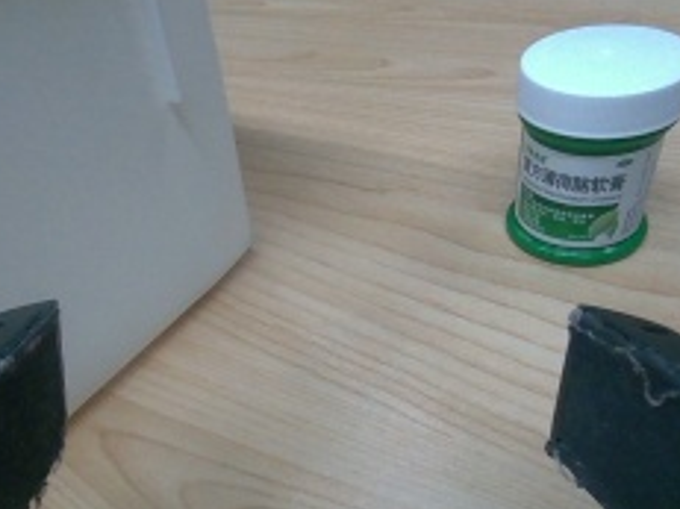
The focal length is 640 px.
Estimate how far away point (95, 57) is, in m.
0.143
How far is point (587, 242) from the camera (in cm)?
18.2
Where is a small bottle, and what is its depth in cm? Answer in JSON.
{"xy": [607, 75], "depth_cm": 15.7}
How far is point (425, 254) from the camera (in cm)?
20.4
